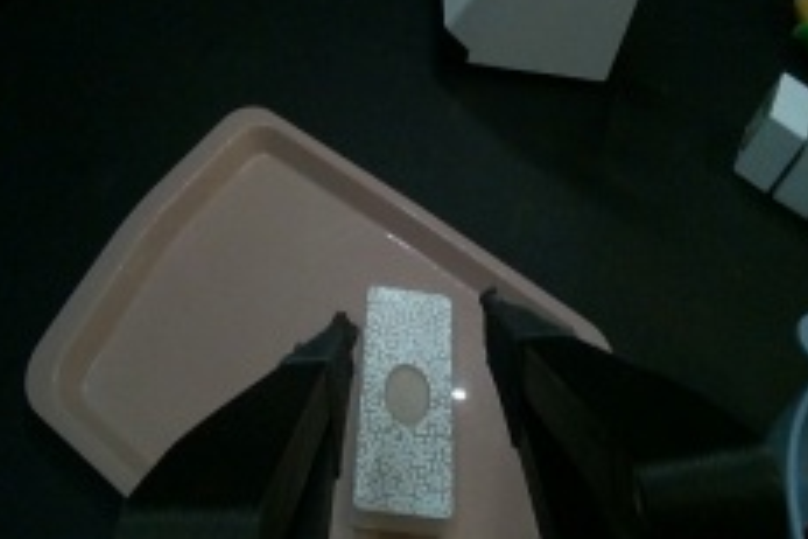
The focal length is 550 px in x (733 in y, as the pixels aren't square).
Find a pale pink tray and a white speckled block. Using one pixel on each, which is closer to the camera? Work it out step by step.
Pale pink tray: pixel (211, 288), depth ≈ 24.8 cm
White speckled block: pixel (410, 435), depth ≈ 20.5 cm
Compare the depths: 20.5 < 24.8
Answer: white speckled block
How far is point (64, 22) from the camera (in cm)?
31.4
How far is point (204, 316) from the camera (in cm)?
24.2
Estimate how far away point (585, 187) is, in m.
0.30
